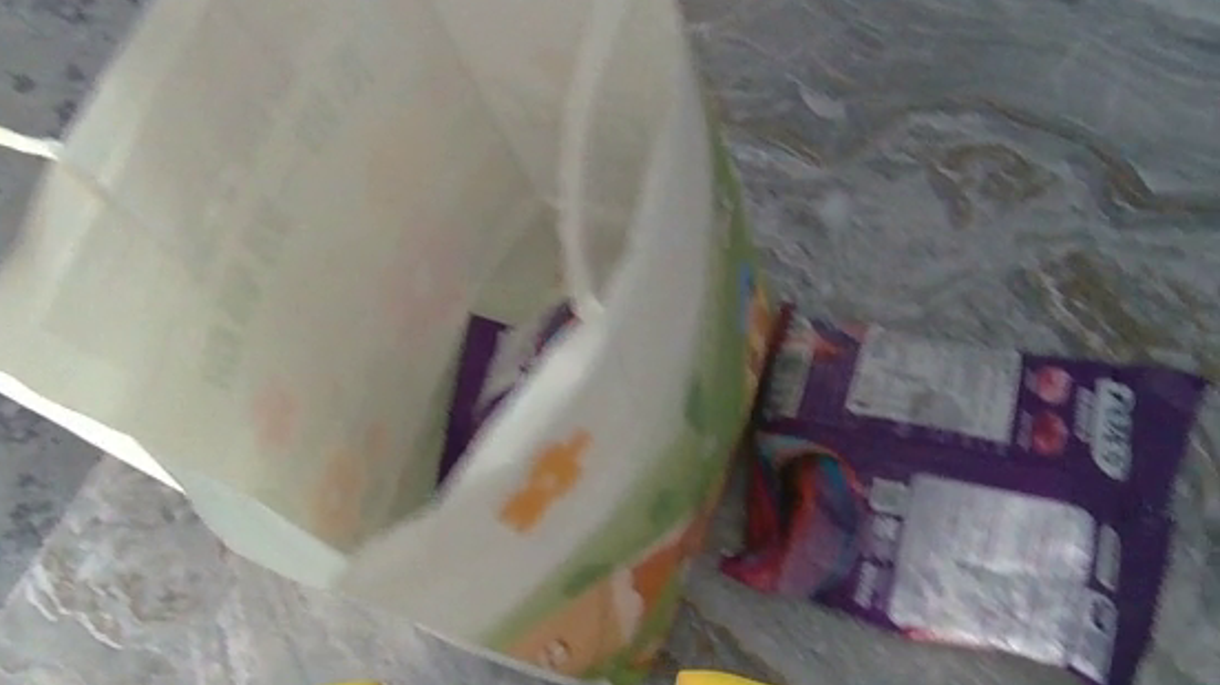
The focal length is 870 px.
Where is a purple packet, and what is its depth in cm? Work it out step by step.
Position in the image: (969, 496)
Opposite edges: (930, 637), (993, 352)
Size in the image = √((993 − 930)² + (637 − 352)²) = 292 px
True size ≈ 11.9 cm
Distance from the camera = focal length × true size / size in the image = 870 × 11.9 / 292 = 35.5 cm
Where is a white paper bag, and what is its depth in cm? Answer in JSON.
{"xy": [403, 76], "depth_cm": 32.4}
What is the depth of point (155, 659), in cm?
46.8
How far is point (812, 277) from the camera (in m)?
0.423
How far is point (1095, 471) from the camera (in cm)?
32.1
